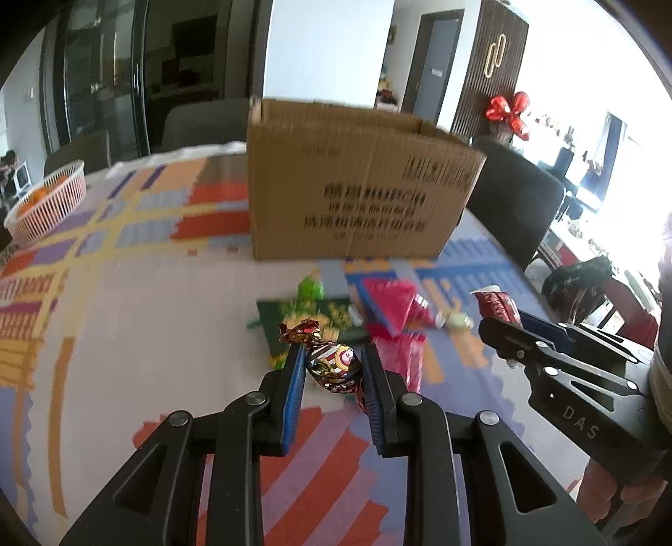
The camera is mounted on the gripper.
The distance between the lens and the point at (544, 264) is 1642 mm.
The point at (213, 256) is at a depth of 269 mm.
The camera is separated from the point at (479, 87) by 1595 mm.
The z-distance from the camera to the point at (211, 219) is 317 mm.
Relative to the camera, the point at (434, 130) sits at a depth of 284 mm.
The point at (171, 180) is at a depth of 394 mm.
The point at (276, 410) lies at roughly 73 mm from the camera.
